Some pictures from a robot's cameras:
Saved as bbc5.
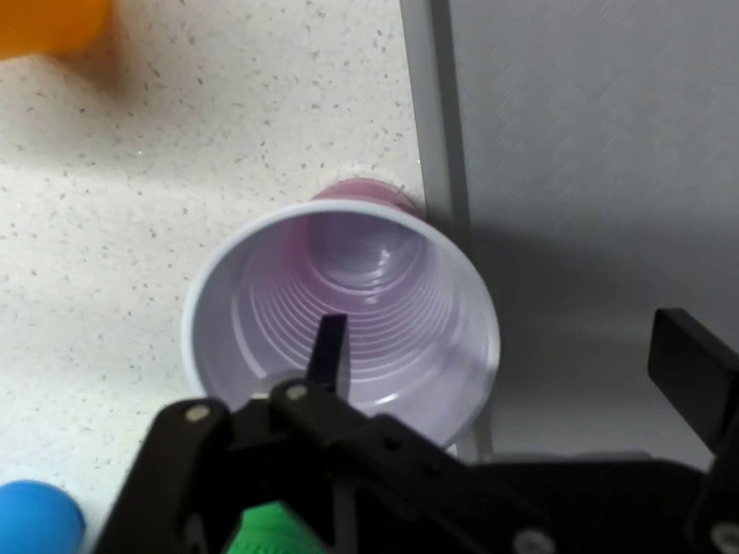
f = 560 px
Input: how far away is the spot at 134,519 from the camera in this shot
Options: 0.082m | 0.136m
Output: 0.082m
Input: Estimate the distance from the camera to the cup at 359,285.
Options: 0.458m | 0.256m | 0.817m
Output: 0.256m
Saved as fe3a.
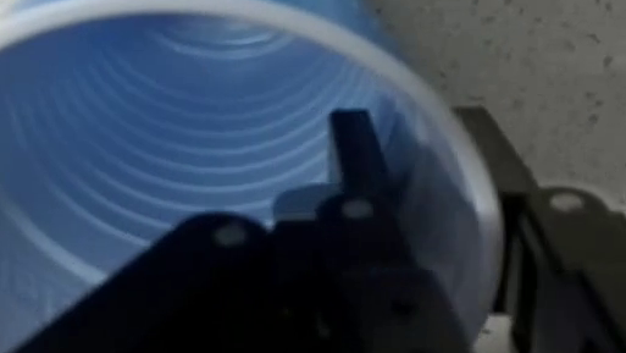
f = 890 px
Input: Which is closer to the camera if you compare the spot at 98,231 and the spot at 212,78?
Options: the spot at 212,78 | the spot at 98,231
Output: the spot at 98,231
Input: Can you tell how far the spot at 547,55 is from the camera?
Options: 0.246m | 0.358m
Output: 0.246m
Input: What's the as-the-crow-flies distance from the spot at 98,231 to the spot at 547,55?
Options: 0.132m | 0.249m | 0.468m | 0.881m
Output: 0.132m
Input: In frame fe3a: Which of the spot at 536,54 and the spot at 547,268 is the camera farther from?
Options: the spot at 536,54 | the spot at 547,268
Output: the spot at 536,54
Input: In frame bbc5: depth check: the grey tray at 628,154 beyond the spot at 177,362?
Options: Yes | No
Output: No
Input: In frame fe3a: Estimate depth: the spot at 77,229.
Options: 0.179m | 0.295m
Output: 0.179m
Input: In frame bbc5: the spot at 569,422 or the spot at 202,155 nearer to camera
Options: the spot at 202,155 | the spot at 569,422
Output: the spot at 202,155
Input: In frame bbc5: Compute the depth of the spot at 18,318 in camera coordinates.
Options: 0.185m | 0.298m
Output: 0.298m
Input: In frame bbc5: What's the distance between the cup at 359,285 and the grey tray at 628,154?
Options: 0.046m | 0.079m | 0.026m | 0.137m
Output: 0.137m
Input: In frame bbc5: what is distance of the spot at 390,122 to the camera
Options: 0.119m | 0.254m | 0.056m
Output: 0.254m
